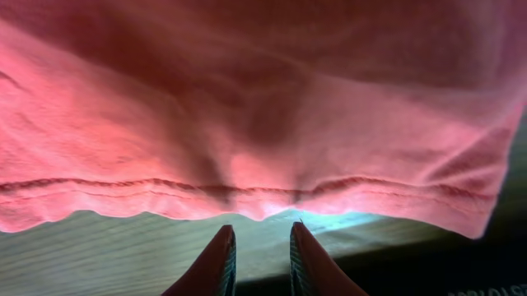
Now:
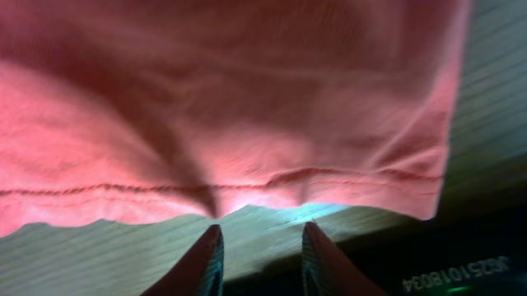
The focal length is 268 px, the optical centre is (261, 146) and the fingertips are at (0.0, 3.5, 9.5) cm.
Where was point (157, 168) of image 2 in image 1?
[209, 168]
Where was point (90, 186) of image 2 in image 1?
[142, 180]
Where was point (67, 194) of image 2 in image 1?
[119, 186]
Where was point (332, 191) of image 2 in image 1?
[375, 202]
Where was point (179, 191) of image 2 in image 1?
[227, 191]
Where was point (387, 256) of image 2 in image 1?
[421, 269]
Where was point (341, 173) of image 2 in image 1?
[388, 184]
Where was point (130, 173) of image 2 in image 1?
[181, 170]
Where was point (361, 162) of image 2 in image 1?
[413, 175]
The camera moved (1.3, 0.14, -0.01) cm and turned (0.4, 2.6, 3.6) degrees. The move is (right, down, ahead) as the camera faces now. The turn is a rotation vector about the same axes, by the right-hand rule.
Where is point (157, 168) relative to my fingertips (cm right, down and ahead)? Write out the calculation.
Match in image 1: (209, 168)
Lens distortion: small
With the camera's turn undone = (209, 168) rotated by (-0.4, -2.6, -3.6) degrees = (198, 174)
Parallax in x = 198 - 157 = 41 px
Pixels from centre = 198 - 261 = -63 px
Depth = (focal length * move right - pixels from centre * move ahead) / parallax = (268 * 1.3 - (-63) * (-0.01)) / 41 = (348.4 - 0.63) / 41 = 347.77 / 41 = 8.5 cm
Right of the camera = (x - centre x) * depth / focal length = (157 - 261) * 8.5 / 268 = -3.3 cm
Down from the camera = (y - centre y) * depth / focal length = (168 - 146) * 8.5 / 268 = 0.7 cm
From the fingertips = (right, down, depth) - fingertips = (-3.3, 0.7, 8.5) - (0.0, 3.5, 9.5) = (-3.3, -2.8, -1.0) cm
Would the fingertips close on that exact spot? no
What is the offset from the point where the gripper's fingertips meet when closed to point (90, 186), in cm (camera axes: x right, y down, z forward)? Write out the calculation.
Match in image 1: (142, 180)
Lens distortion: small
With the camera's turn undone = (142, 180) rotated by (-0.4, -2.6, -3.6) degrees = (130, 191)
Parallax in x = 130 - 90 = 40 px
Pixels from centre = 130 - 261 = -131 px
Depth = (focal length * move right - pixels from centre * move ahead) / parallax = (268 * 1.3 - (-131) * (-0.01)) / 40 = (348.4 - 1.31) / 40 = 347.09 / 40 = 8.7 cm
Right of the camera = (x - centre x) * depth / focal length = (90 - 261) * 8.7 / 268 = -5.6 cm
Down from the camera = (y - centre y) * depth / focal length = (186 - 146) * 8.7 / 268 = 1.3 cm
From the fingertips = (right, down, depth) - fingertips = (-5.6, 1.3, 8.7) - (0.0, 3.5, 9.5) = (-5.6, -2.2, -0.8) cm
Would the fingertips close on that exact spot? no
